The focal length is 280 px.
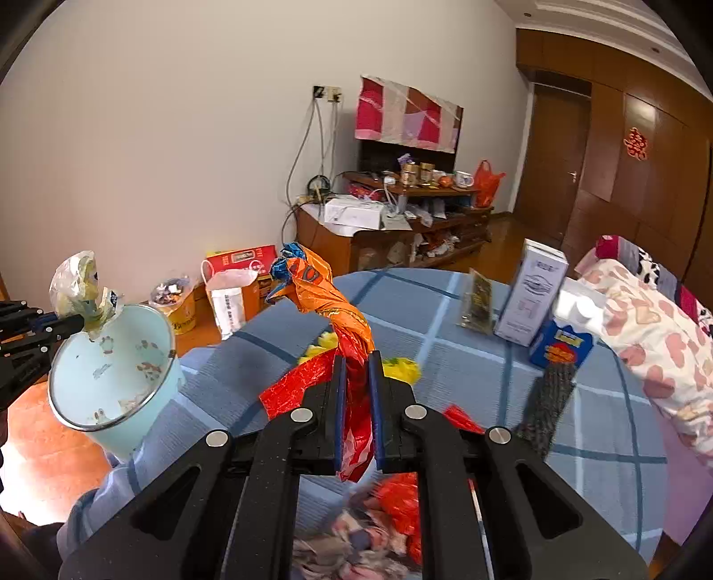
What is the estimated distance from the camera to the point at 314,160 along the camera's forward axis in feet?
4.58

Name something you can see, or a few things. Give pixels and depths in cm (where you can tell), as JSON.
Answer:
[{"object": "blue carton", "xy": [564, 346], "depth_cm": 25.8}, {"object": "dark knit strip", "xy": [546, 411], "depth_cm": 20.0}, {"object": "white carton", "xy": [530, 299], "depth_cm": 28.7}, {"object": "bed", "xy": [646, 321]}, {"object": "blue checked table", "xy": [468, 357], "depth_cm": 29.7}]

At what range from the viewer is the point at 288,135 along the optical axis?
1.23 m

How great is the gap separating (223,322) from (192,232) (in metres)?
0.51

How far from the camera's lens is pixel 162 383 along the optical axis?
0.759ft

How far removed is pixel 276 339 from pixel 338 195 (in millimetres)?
1313

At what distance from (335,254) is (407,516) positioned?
1.23 meters

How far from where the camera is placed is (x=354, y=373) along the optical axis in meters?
0.12

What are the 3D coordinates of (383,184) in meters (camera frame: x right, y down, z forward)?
(0.157, -0.563, 1.345)

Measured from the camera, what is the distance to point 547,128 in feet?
8.29

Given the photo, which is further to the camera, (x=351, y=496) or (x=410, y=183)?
(x=410, y=183)

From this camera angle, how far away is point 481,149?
2359 millimetres

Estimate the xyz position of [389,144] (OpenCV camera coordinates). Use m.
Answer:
(0.211, -0.856, 1.418)

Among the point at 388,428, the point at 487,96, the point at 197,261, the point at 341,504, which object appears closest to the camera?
the point at 388,428

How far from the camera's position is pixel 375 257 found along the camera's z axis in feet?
4.43

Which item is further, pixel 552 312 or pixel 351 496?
pixel 552 312

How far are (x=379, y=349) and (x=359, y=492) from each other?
0.529 ft

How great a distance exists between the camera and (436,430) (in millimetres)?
69
